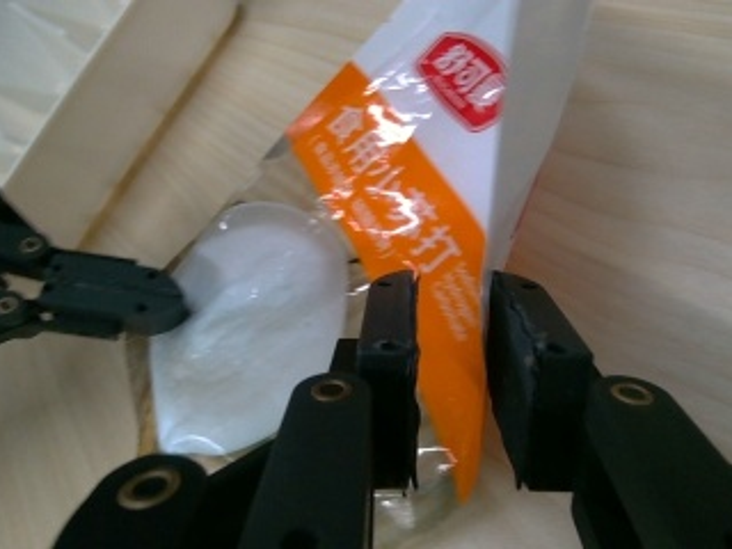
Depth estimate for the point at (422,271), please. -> ~14.0 centimeters
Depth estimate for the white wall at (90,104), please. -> ~25.7 centimeters
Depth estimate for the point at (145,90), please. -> ~27.2 centimeters
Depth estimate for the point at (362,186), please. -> ~16.0 centimeters
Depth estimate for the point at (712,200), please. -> ~12.1 centimeters
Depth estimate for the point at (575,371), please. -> ~6.9 centimeters
